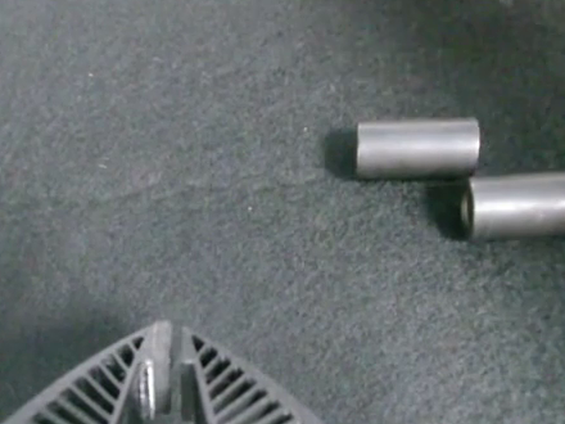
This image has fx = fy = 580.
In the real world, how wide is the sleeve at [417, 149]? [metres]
0.017 m
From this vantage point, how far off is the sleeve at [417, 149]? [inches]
6.7 in
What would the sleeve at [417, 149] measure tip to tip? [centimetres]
3.5 cm
